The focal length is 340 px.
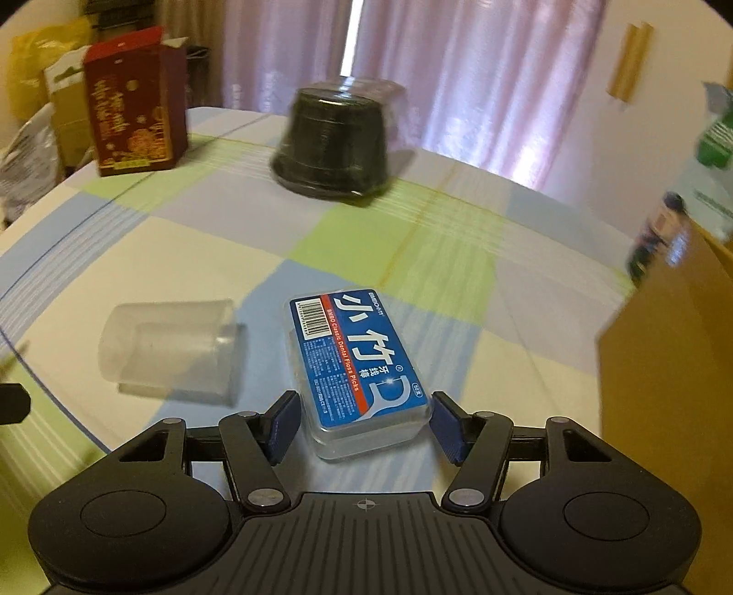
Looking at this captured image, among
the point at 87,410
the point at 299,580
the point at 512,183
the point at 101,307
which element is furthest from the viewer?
the point at 512,183

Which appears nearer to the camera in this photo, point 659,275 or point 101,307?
point 659,275

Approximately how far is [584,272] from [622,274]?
0.07 metres

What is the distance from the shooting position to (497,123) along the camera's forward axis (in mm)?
1016

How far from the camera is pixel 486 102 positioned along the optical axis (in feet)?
3.21

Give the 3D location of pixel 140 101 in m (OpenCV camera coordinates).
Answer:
(-0.229, -0.219, 0.240)

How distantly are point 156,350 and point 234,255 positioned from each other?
4.15 inches

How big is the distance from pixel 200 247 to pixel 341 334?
0.526 ft

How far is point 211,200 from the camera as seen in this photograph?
0.916 feet

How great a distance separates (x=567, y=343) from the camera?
0.23m

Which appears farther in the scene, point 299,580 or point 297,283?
point 297,283

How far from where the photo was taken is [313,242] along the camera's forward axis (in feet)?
0.84

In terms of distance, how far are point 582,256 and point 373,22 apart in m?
1.16

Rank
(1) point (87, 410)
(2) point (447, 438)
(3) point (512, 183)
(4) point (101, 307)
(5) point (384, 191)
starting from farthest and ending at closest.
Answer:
(3) point (512, 183) → (5) point (384, 191) → (4) point (101, 307) → (1) point (87, 410) → (2) point (447, 438)

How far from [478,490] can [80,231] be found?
358mm

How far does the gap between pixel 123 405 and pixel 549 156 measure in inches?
52.25

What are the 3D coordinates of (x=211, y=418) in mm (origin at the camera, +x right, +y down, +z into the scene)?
(-79, 52, 158)

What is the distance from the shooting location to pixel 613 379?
188 mm

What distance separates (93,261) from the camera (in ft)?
0.70

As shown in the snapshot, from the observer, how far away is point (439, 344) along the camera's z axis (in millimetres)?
210

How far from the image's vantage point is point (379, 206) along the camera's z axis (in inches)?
11.96

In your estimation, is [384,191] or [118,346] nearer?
[118,346]

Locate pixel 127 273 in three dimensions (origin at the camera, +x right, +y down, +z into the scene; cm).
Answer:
(-17.9, -3.2, 21.1)
